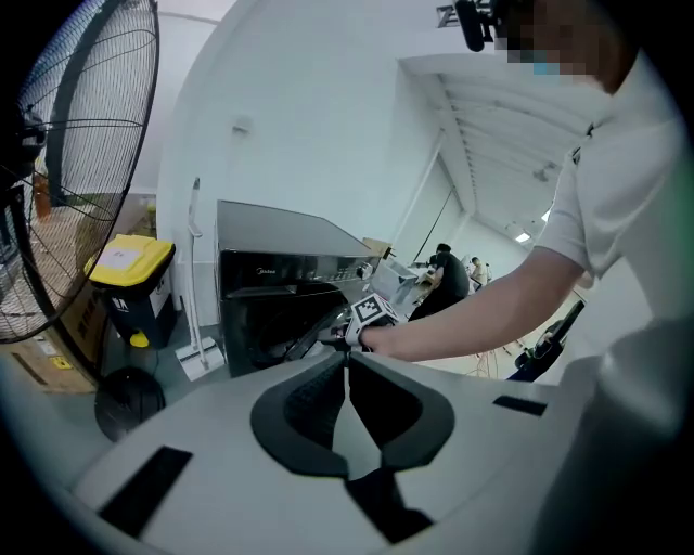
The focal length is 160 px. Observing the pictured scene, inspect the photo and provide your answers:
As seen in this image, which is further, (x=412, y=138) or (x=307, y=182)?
(x=412, y=138)

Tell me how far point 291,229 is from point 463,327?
560 mm

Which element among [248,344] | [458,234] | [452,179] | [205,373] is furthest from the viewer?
[458,234]

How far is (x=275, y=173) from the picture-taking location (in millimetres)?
856

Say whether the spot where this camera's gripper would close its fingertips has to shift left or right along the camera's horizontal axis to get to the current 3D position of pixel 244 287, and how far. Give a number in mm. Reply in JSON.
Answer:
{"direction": "left", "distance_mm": 256}

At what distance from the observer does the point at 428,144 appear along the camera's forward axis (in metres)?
1.551

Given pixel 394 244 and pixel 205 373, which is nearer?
pixel 205 373

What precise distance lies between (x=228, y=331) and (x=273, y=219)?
42.9cm

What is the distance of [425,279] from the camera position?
14.313ft

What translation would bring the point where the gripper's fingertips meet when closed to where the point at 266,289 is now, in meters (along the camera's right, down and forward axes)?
(-0.218, -0.017, 0.292)

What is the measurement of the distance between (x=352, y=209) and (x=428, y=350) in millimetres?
1399

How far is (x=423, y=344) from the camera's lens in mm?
247

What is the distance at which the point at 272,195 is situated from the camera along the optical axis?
92.1cm

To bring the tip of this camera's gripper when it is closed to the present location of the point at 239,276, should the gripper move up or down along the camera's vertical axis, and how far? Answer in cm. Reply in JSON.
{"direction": "up", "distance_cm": 5.1}

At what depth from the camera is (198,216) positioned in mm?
685

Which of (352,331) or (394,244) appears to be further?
(394,244)

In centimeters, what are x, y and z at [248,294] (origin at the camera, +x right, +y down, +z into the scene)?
(-24.8, 4.7, 37.8)

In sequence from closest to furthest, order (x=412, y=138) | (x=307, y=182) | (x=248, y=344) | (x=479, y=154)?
(x=248, y=344) < (x=307, y=182) < (x=412, y=138) < (x=479, y=154)

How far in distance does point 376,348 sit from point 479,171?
3656 millimetres

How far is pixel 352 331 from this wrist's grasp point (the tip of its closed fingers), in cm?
22.6

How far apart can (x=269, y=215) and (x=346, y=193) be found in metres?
0.862

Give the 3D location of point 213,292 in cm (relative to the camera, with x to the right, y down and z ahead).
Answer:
(-79.5, 9.7, 81.6)

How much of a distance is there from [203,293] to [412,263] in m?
3.755

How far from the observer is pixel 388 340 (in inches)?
11.39

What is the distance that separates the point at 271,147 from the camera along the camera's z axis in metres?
0.748

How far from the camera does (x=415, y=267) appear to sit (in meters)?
3.934

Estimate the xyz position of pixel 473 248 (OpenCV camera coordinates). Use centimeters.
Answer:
(384.7, -82.6, 420.7)
